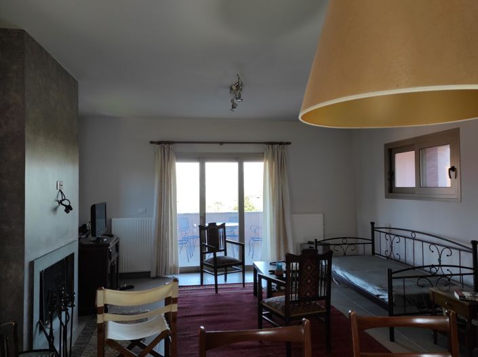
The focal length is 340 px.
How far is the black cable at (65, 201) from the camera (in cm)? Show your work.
Opposite edges: (58, 190), (72, 210)
Actual size ≈ 23.8 cm
Apparent size = √((72 − 58)² + (210 − 190)²) = 24 px
Depth = focal length × actual size ÷ apparent size = 340 × 23.8 ÷ 24 = 337.2 cm
